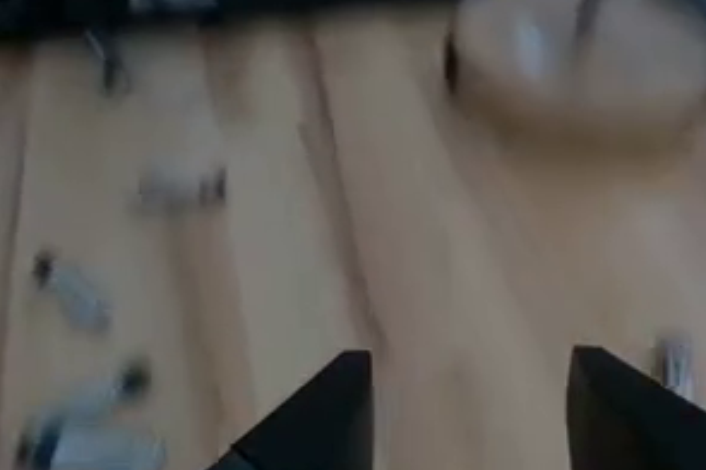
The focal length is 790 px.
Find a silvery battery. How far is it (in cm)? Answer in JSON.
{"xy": [66, 454], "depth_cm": 27.3}
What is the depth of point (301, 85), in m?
0.430
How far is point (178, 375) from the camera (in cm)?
30.2
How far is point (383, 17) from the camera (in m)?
0.480
